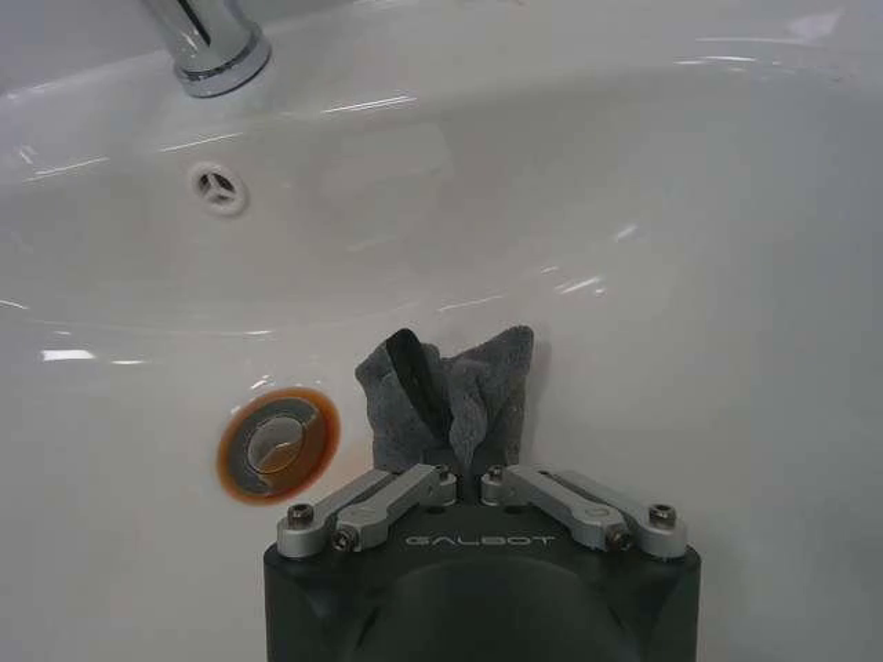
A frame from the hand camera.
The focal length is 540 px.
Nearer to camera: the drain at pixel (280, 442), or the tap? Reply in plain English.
Comparing the drain at pixel (280, 442) with the tap, the nearer to the camera is the tap.

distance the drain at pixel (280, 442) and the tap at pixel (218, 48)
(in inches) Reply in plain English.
In the real scene, the drain at pixel (280, 442) and the tap at pixel (218, 48) are separated by 7.7 in, point to point.

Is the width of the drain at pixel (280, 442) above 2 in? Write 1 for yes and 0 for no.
1

